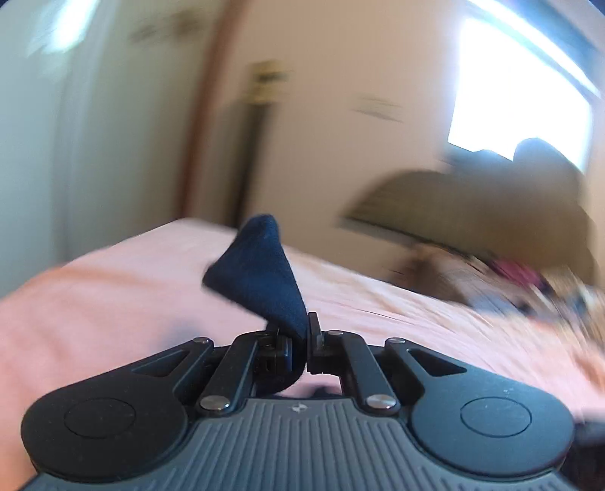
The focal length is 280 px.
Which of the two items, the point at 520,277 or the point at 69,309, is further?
the point at 520,277

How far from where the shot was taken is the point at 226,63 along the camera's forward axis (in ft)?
3.513

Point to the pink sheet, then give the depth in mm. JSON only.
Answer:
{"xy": [113, 295], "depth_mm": 258}

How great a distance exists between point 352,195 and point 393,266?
384 mm

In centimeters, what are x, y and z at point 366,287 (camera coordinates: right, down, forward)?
(11.7, 6.3, 47.7)

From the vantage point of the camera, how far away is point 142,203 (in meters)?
0.970

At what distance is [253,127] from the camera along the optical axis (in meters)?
0.954

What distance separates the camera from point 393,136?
3.741ft

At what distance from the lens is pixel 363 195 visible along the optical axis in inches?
47.47

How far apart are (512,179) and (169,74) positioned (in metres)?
1.612

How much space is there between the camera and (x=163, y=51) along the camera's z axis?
0.701m

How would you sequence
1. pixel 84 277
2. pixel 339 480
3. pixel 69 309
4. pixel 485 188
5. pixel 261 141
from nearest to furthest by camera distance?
pixel 339 480, pixel 69 309, pixel 84 277, pixel 261 141, pixel 485 188

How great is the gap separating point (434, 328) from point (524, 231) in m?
1.298

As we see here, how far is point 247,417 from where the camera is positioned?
0.055 m

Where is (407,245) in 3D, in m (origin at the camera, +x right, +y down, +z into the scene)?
(0.516, -0.027, 1.275)

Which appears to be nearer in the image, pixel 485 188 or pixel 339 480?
pixel 339 480

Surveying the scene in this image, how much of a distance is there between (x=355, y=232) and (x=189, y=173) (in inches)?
32.42

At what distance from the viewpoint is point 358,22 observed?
3.215 feet
